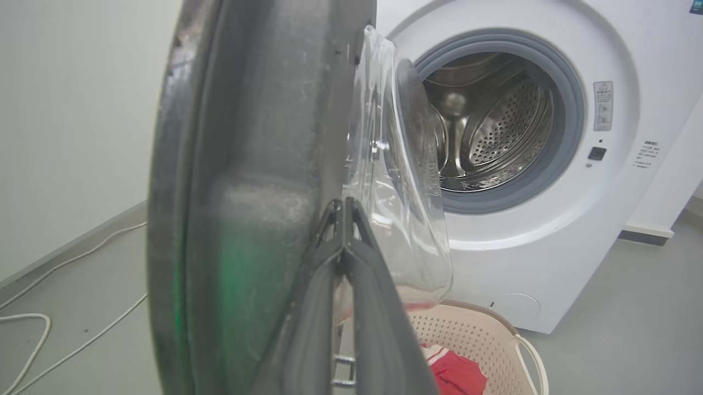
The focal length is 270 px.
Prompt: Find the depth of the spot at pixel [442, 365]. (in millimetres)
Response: Its depth is about 512 mm.

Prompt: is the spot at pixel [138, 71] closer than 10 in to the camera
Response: No

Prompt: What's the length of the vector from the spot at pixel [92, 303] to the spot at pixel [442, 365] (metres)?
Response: 0.880 m or so.

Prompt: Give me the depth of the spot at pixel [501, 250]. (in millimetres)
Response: Roughly 572 mm.

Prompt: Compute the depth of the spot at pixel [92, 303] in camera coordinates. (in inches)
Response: Roughly 27.1 in from the viewpoint.

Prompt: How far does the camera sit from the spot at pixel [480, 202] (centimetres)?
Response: Approximately 56.2 cm.

